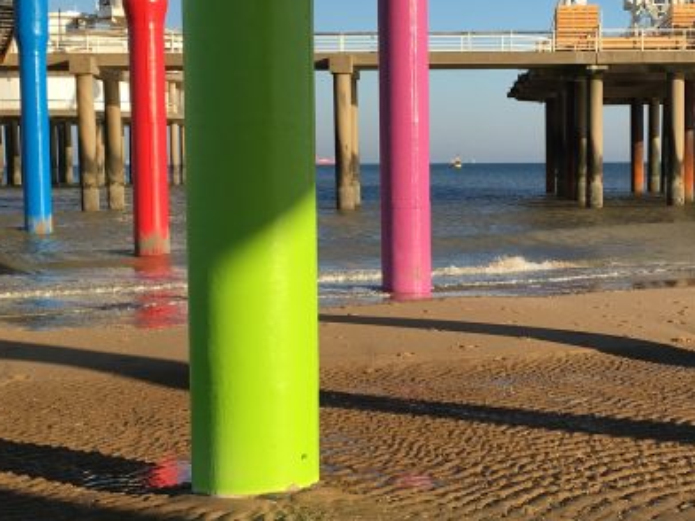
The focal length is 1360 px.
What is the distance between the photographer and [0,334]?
1012 cm

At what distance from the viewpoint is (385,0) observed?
1151cm

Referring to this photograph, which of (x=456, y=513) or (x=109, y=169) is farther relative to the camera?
(x=109, y=169)

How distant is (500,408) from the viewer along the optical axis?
6.96m

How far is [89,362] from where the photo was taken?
878 cm

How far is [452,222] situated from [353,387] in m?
25.7

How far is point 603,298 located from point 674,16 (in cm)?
2584

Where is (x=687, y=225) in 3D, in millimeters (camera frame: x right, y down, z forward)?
(6947, -712, 27443)

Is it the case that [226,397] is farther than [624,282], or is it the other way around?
[624,282]

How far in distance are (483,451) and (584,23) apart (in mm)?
28580

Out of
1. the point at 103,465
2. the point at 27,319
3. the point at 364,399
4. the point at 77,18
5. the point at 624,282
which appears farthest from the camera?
the point at 77,18

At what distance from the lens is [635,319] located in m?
10.2

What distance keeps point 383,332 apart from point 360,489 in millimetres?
4379

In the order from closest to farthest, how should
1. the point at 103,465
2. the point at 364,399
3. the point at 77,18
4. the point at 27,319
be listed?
the point at 103,465
the point at 364,399
the point at 27,319
the point at 77,18

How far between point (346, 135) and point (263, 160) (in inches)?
1111

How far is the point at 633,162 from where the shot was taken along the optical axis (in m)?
46.2

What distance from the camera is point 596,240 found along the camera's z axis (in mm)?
23776

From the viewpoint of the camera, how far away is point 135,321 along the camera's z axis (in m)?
11.8

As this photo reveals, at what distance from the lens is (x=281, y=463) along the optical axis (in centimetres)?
515

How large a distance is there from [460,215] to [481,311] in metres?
26.9

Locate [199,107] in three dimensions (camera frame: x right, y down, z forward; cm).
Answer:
(-53, -55, 500)

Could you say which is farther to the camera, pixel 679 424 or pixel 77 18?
pixel 77 18

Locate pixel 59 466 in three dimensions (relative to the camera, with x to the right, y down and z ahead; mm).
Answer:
(-1201, 866, 5799)
